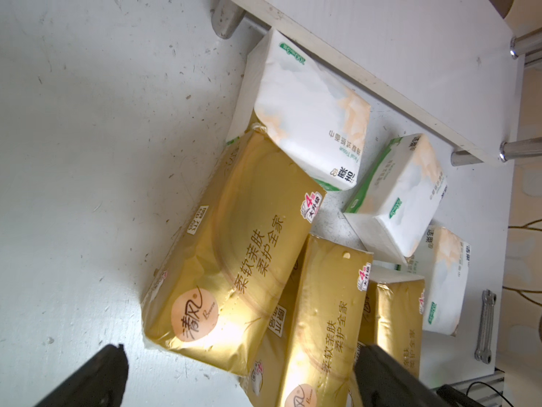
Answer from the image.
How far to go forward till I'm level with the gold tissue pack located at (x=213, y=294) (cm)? Counting only the direction the gripper points, the gold tissue pack located at (x=213, y=294) is ahead of the jaw tips by 6.0 cm.
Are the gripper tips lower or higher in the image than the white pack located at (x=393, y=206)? The gripper tips are lower in the image.
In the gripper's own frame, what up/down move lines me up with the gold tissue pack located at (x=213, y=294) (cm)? The up/down move of the end effector in its own frame that lines it up with the gold tissue pack located at (x=213, y=294) is 2.6 cm down.
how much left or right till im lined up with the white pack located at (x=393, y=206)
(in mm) To line the gripper up with the white pack located at (x=393, y=206), it needs to move 172 mm right.
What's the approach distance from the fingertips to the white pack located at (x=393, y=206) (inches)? The gripper's remaining advance to be level with the white pack located at (x=393, y=206) is 7.6 in.
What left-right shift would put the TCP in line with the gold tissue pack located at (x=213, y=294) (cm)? The left/right gap between the gripper fingers and the gold tissue pack located at (x=213, y=294) measures 1.9 cm left.
